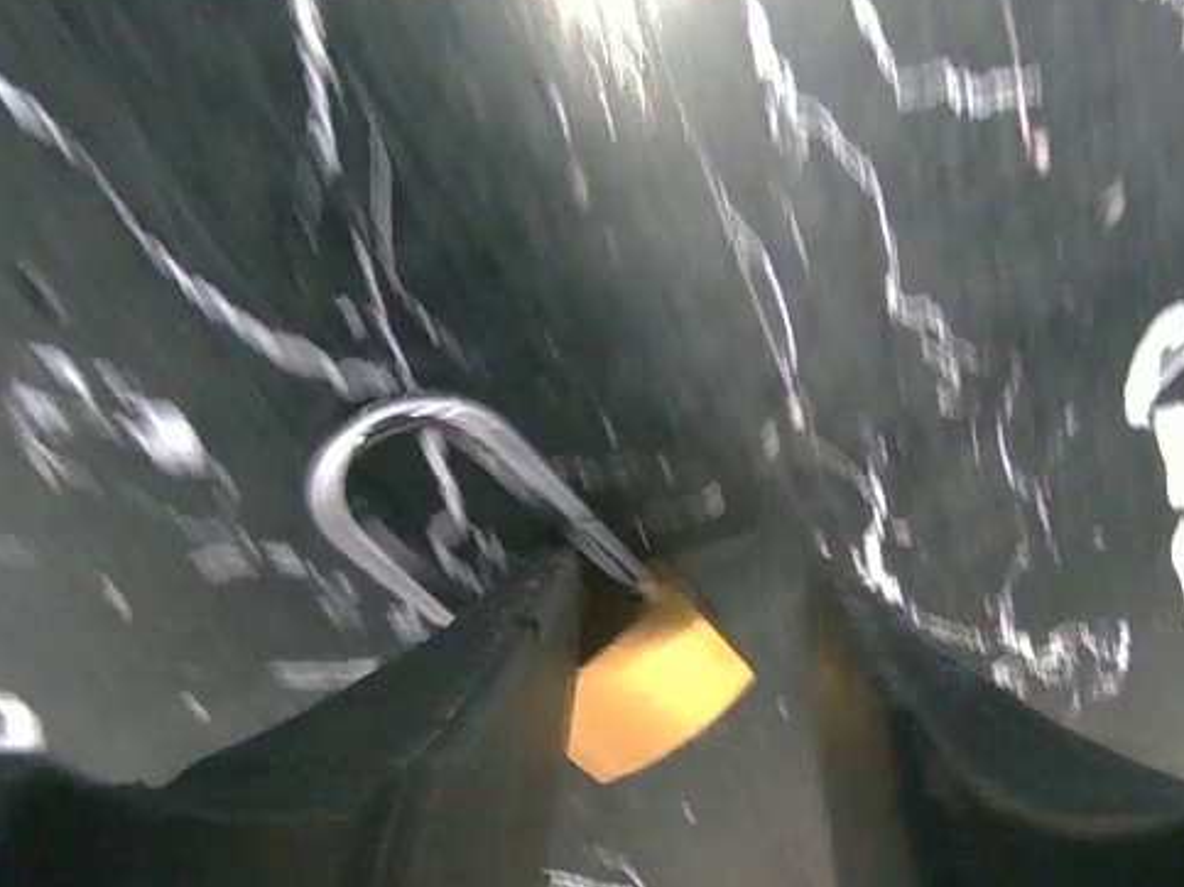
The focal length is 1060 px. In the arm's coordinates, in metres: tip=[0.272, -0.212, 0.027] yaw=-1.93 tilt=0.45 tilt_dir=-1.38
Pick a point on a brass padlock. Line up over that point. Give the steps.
Brass padlock: pixel (665, 675)
Spot straight below the gripper: (664, 536)
Gap right in the image: about -0.005 m
Gap up in the image: about -0.013 m
Image right, in the arm's axes = (cos(yaw), sin(yaw)) = (cos(-1.93), sin(-1.93)) = (-0.352, -0.936)
Image up, in the arm's axes = (-sin(yaw), cos(yaw)) = (0.936, -0.352)
Move = gap right * image right + gap up * image up = -0.005 * (-0.352, -0.936) + (-0.013) * (0.936, -0.352) = (-0.010, 0.009) m
Target = tip + move = (0.272, -0.212) + (-0.010, 0.009) = (0.262, -0.203) m
Distance to move = sqrt((-0.010)^2 + 0.009^2) = 0.013 m
Lined up before moving (within 0.02 m)? 0.013 < 0.02, so yes
